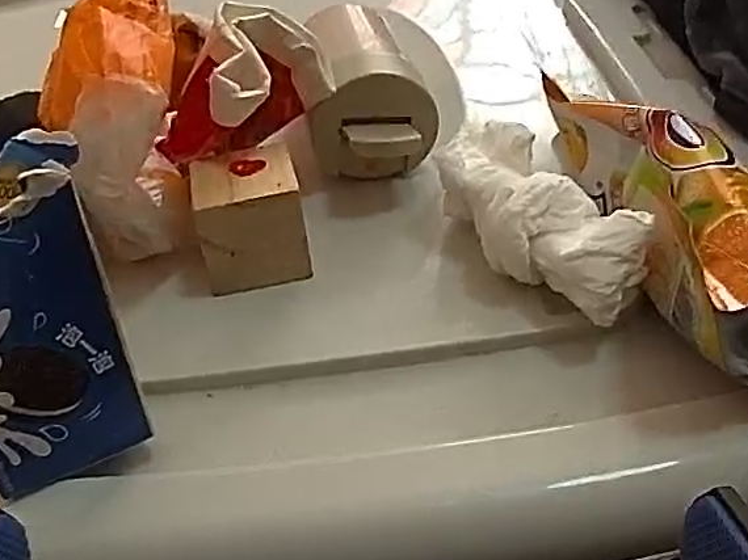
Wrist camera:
Query: A lid slides in horizontally and hides the white tissue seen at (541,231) only after hiding the wooden block seen at (249,207). From which side of the image does it enter: right or left?
Result: left
Query: If the image is given a quarter turn clockwise, would the wooden block seen at (249,207) end up below or above the white tissue?
Result: above
Query: For someone looking through this camera's viewfinder, is the orange juice pouch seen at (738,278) on their left or right?
Result: right
Query: Is it false that the orange juice pouch sits left of the photo's centre?
Result: yes
